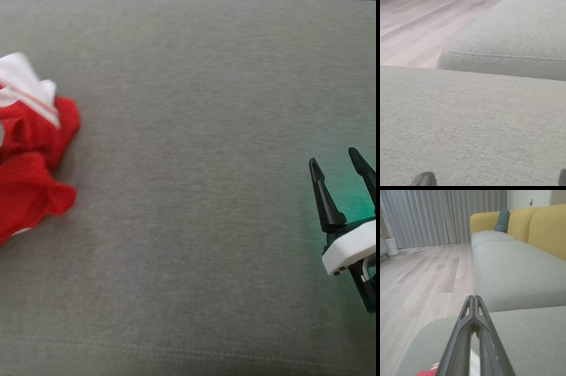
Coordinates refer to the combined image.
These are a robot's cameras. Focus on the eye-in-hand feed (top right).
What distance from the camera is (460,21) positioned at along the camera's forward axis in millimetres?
2157

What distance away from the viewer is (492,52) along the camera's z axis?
0.56 meters

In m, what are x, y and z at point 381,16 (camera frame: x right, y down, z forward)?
(-0.678, -0.556, 2.477)

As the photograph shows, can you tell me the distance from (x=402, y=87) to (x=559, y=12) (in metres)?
0.39

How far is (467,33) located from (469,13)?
175.9 cm

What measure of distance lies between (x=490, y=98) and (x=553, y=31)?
0.995 ft

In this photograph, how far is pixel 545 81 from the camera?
0.35m

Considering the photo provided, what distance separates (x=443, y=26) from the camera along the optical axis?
2077 millimetres

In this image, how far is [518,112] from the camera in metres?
0.27

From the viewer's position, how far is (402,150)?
228mm

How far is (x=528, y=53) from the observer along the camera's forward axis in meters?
0.53

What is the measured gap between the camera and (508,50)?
54.7 cm

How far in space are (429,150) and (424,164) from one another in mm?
17

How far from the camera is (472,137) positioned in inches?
9.21

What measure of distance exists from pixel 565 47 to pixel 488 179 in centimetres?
37.9

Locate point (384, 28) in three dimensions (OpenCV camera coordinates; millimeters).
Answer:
(-580, -409, 2164)

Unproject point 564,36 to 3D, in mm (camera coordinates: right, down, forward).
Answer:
(156, -95, 539)

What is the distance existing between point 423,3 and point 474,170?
273.9 cm
